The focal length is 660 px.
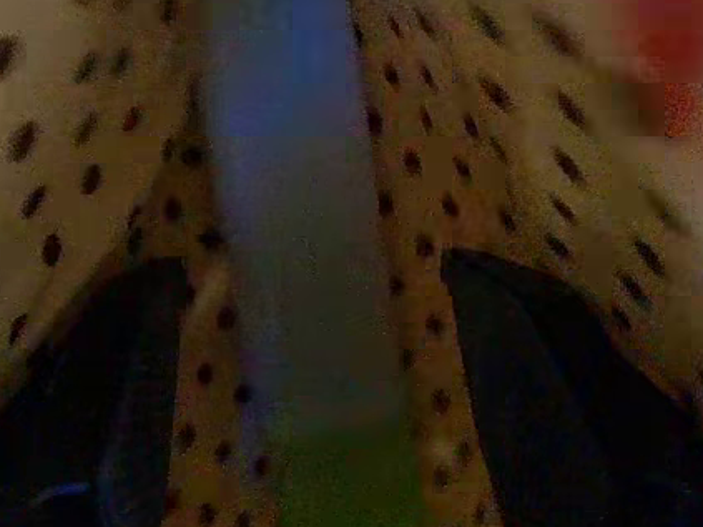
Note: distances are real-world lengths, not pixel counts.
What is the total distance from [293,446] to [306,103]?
0.185ft

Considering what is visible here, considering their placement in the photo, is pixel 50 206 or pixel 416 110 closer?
pixel 50 206

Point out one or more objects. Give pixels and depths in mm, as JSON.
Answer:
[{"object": "blue-green marker", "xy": [303, 250], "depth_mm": 104}]

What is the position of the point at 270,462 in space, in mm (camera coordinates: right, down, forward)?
(-14, 34, 114)

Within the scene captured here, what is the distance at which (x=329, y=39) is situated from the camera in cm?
9.8

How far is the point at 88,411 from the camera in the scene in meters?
0.062

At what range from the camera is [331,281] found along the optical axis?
0.348ft

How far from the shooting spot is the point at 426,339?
0.121 metres

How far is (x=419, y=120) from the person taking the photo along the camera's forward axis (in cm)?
10.6

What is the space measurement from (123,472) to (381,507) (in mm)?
67

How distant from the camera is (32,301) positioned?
0.072 meters

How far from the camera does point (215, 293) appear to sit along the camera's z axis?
0.358 ft

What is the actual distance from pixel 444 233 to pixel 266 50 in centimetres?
4.2

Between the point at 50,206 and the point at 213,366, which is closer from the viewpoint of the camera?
the point at 50,206

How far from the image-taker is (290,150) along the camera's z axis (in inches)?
3.93

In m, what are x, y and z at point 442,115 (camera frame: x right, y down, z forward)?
(0.014, -0.023, 0.103)
